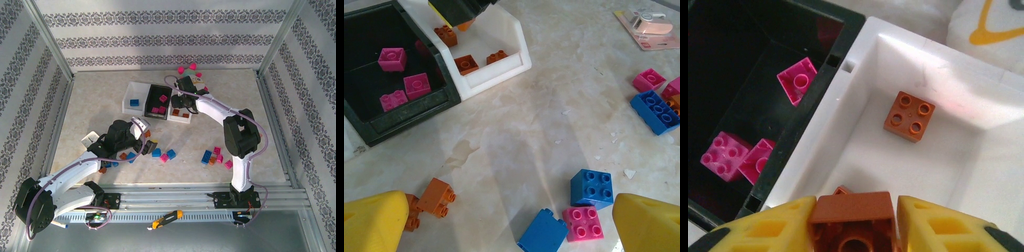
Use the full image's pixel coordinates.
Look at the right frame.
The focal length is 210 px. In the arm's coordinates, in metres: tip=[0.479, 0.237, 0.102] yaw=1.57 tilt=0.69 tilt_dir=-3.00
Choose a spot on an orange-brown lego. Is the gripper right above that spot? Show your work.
Orange-brown lego: pixel (851, 206)
Where the gripper would land: (857, 206)
Error right in the image ≈ -0.001 m
Error up in the image ≈ 0.002 m
Image right, in the arm's axes = (cos(yaw), sin(yaw)) = (cos(1.57), sin(1.57)) = (0.001, 1.000)
Image up, in the arm's axes = (-sin(yaw), cos(yaw)) = (-1.000, 0.001)
Move = error right · image right + error up · image up = -0.001 · (0.001, 1.000) + 0.002 · (-1.000, 0.001) = (-0.002, -0.001) m
Goal = tip + move = (0.479, 0.237) + (-0.002, -0.001) = (0.477, 0.236) m
Distance to move = √((-0.002)² + (-0.001)²) = 0.002 m
Lined up (within 0.02 m)? 0.002 < 0.02, so yes
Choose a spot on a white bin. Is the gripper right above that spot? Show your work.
White bin: pixel (934, 67)
Where the gripper would land: (857, 206)
Error right in the image ≈ 0.045 m
Error up in the image ≈ 0.076 m
Image right, in the arm's axes = (cos(yaw), sin(yaw)) = (cos(1.57), sin(1.57)) = (0.001, 1.000)
Image up, in the arm's axes = (-sin(yaw), cos(yaw)) = (-1.000, 0.001)
Move = error right · image right + error up · image up = 0.045 · (0.001, 1.000) + 0.076 · (-1.000, 0.001) = (-0.076, 0.045) m
Goal = tip + move = (0.479, 0.237) + (-0.076, 0.045) = (0.403, 0.282) m
Distance to move = √((-0.076)² + 0.045²) = 0.088 m
Lined up (within 0.02 m)? 0.088 ≥ 0.02, so no
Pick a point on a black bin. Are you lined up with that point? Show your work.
Black bin: pixel (767, 32)
Where the gripper would land: (857, 206)
Error right in the image ≈ -0.092 m
Error up in the image ≈ 0.147 m
Image right, in the arm's axes = (cos(yaw), sin(yaw)) = (cos(1.57), sin(1.57)) = (0.001, 1.000)
Image up, in the arm's axes = (-sin(yaw), cos(yaw)) = (-1.000, 0.001)
Move = error right · image right + error up · image up = -0.092 · (0.001, 1.000) + 0.147 · (-1.000, 0.001) = (-0.147, -0.092) m
Goal = tip + move = (0.479, 0.237) + (-0.147, -0.092) = (0.332, 0.145) m
Distance to move = √((-0.147)² + (-0.092)²) = 0.173 m
Lined up (within 0.02 m)? 0.173 ≥ 0.02, so no
